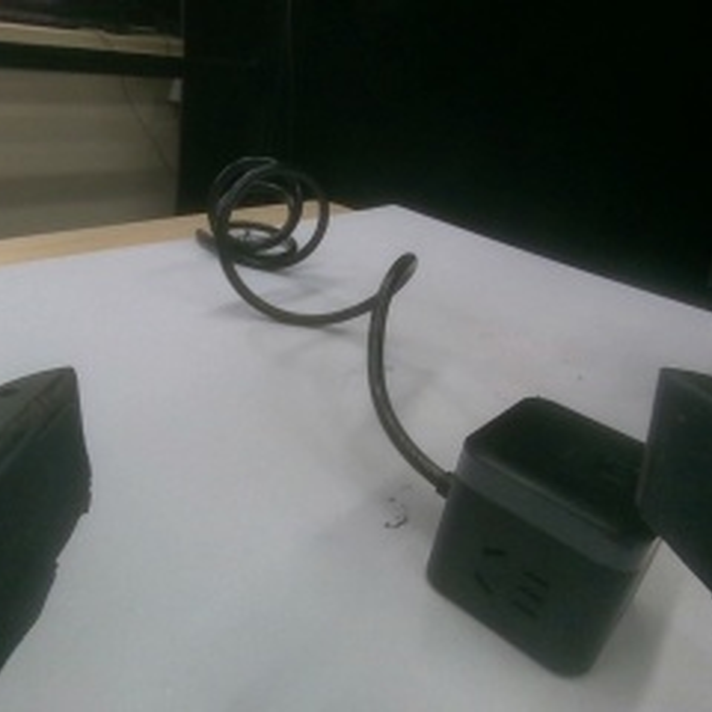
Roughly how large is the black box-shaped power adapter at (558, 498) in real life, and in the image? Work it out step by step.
True size ≈ 7.7 cm
Opposite edges: (495, 626), (597, 422)
Size in the image = √((597 − 495)² + (626 − 422)²) = 228 px
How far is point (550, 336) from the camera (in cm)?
44.1
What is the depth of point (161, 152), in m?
1.776
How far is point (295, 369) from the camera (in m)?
0.349
